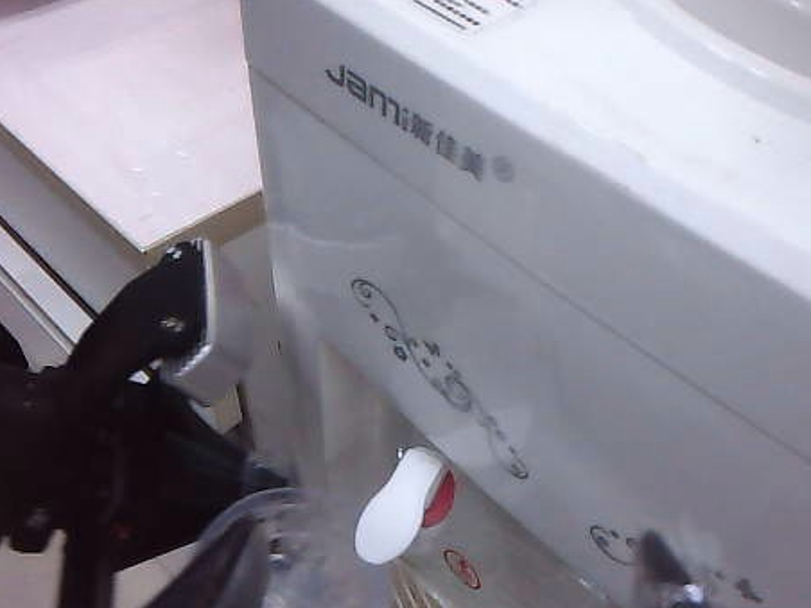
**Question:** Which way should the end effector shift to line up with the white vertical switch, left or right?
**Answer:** Left

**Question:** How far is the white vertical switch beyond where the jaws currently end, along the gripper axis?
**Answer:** 12.8 centimetres

